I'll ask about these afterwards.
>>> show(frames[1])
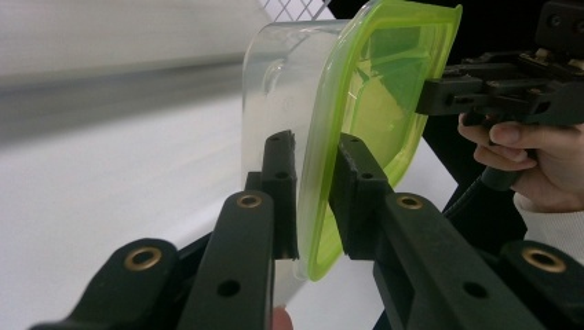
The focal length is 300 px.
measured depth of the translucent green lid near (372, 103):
0.180 metres
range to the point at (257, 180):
0.090 metres
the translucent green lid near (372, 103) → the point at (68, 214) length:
0.202 metres
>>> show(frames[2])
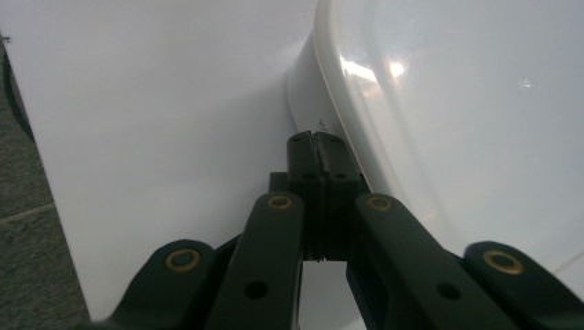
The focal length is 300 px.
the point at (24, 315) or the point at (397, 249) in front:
the point at (397, 249)
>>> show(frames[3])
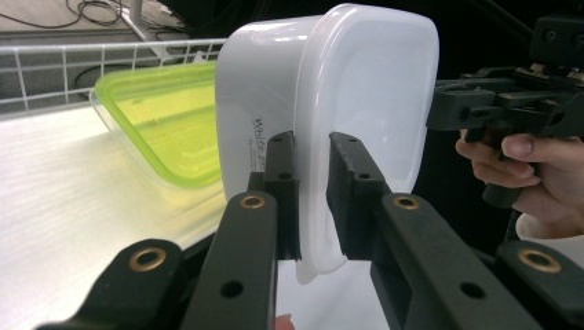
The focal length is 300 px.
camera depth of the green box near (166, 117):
0.269 metres
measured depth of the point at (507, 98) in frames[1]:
0.183 metres
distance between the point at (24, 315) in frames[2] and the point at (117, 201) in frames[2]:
0.879 metres
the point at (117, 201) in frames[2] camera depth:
0.119 metres
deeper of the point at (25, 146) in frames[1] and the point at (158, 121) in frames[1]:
the point at (158, 121) in frames[1]
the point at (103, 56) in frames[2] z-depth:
0.123 metres
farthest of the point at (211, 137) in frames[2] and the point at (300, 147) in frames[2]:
the point at (211, 137) in frames[2]
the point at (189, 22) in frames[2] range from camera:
0.132 metres
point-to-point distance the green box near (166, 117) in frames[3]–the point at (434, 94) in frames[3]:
0.219 metres
